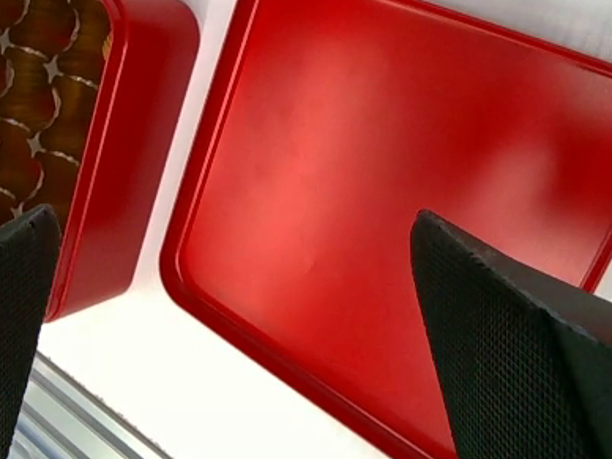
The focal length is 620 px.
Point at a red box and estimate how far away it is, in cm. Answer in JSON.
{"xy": [43, 68], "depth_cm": 32.6}
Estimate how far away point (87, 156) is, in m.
0.29
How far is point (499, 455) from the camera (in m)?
0.10
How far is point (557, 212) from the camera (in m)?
0.23
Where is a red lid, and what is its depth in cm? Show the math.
Pixel: (365, 104)
Edges: (290, 384), (480, 20)
Size in the image = √((480 − 290)² + (384 − 20)²) = 411 px
Real size ≈ 18.9 cm
Depth = focal length × real size / size in the image = 620 × 18.9 / 411 = 28.5 cm
